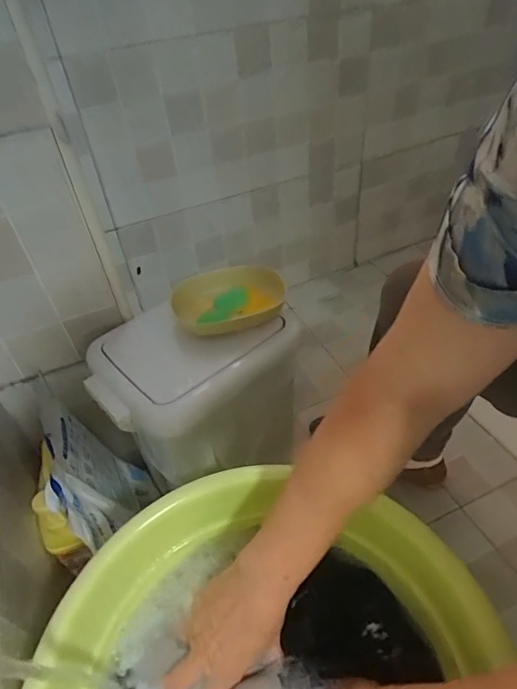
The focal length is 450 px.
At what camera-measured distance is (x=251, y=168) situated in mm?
963

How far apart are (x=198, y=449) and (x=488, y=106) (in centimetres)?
126.6

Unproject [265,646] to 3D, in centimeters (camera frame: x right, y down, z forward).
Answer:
(0.6, 26.8, 39.8)

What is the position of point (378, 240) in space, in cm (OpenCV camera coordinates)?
(33.4, -29.0, 124.9)

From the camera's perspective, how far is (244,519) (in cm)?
48.2

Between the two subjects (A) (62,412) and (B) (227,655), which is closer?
(B) (227,655)

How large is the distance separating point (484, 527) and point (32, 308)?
764mm

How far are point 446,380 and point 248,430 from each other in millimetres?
330

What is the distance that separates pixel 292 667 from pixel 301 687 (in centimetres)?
1.7

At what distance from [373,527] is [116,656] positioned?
10.43 inches

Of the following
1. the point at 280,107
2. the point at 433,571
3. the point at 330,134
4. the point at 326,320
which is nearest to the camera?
the point at 433,571

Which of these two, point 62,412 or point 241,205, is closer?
point 62,412

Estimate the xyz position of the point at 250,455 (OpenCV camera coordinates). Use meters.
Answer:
(-0.011, 0.153, 0.618)

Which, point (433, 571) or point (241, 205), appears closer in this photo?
point (433, 571)

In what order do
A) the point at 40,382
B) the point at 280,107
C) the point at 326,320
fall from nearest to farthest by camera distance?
the point at 40,382 → the point at 280,107 → the point at 326,320

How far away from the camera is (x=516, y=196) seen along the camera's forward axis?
233mm

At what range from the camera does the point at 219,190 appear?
0.977m

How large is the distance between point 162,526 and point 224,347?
0.219 meters

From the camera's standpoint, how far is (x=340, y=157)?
104.9 centimetres

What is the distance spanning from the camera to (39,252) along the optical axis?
540 millimetres

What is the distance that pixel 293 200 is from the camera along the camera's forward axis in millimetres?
1070

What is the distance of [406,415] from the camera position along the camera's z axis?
0.319 meters

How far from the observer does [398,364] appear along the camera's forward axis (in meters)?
0.319
